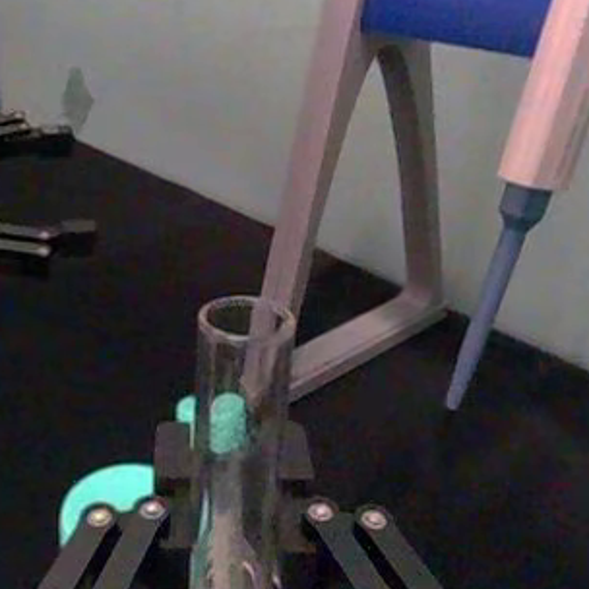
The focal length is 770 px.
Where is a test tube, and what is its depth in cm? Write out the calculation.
Location: (223, 493)
Opposite edges: (193, 447), (279, 450)
Size in the image = √((279 − 193)² + (450 − 447)²) = 86 px
Actual size ≈ 1.5 cm
Distance from the camera = focal length × actual size / size in the image = 770 × 1.5 / 86 = 13.4 cm
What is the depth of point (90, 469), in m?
0.375
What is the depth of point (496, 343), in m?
0.476
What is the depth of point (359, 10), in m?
0.363
